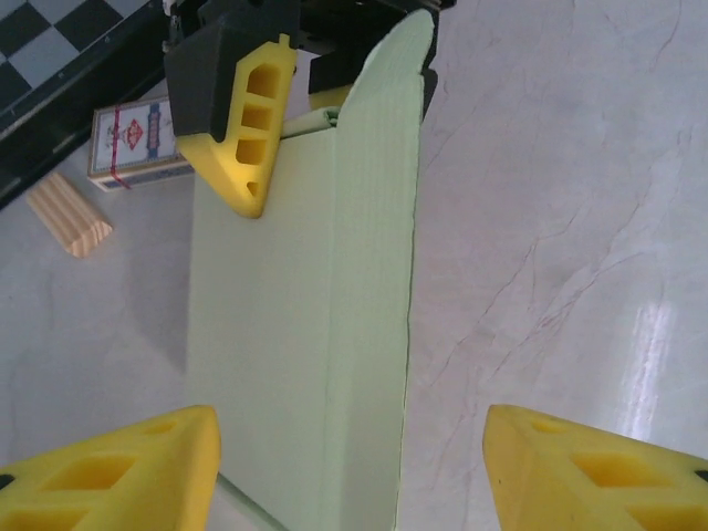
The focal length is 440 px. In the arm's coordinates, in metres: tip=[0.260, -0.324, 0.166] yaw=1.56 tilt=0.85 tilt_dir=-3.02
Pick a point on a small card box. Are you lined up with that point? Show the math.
Small card box: at (133, 137)
Going straight down, the gripper lands at: (363, 433)
Offset right in the image ≈ -0.165 m
Offset up in the image ≈ 0.193 m
Image right, in the arm's axes = (cos(yaw), sin(yaw)) = (cos(1.56), sin(1.56)) = (0.011, 1.000)
Image up, in the arm's axes = (-sin(yaw), cos(yaw)) = (-1.000, 0.011)
Move = offset right · image right + offset up · image up = -0.165 · (0.011, 1.000) + 0.193 · (-1.000, 0.011) = (-0.195, -0.163) m
New position = tip + move = (0.260, -0.324) + (-0.195, -0.163) = (0.065, -0.487) m
Length of the move = √((-0.195)² + (-0.163)²) = 0.254 m
Lined up (within 0.02 m)? 0.254 ≥ 0.02, so no
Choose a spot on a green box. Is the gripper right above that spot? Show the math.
Green box: at (299, 332)
Going straight down, the gripper lands at: (363, 433)
Offset right in the image ≈ -0.021 m
Offset up in the image ≈ 0.031 m
Image right, in the arm's axes = (cos(yaw), sin(yaw)) = (cos(1.56), sin(1.56)) = (0.011, 1.000)
Image up, in the arm's axes = (-sin(yaw), cos(yaw)) = (-1.000, 0.011)
Move = offset right · image right + offset up · image up = -0.021 · (0.011, 1.000) + 0.031 · (-1.000, 0.011) = (-0.031, -0.021) m
New position = tip + move = (0.260, -0.324) + (-0.031, -0.021) = (0.229, -0.345) m
Length of the move = √((-0.031)² + (-0.021)²) = 0.037 m
Lined up (within 0.02 m)? 0.037 ≥ 0.02, so no
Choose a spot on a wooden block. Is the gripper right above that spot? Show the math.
Wooden block: at (68, 214)
Going straight down, the gripper lands at: (363, 433)
Offset right in the image ≈ -0.207 m
Offset up in the image ≈ 0.141 m
Image right, in the arm's axes = (cos(yaw), sin(yaw)) = (cos(1.56), sin(1.56)) = (0.011, 1.000)
Image up, in the arm's axes = (-sin(yaw), cos(yaw)) = (-1.000, 0.011)
Move = offset right · image right + offset up · image up = -0.207 · (0.011, 1.000) + 0.141 · (-1.000, 0.011) = (-0.143, -0.205) m
New position = tip + move = (0.260, -0.324) + (-0.143, -0.205) = (0.117, -0.529) m
Length of the move = √((-0.143)² + (-0.205)²) = 0.250 m
Lined up (within 0.02 m)? 0.250 ≥ 0.02, so no
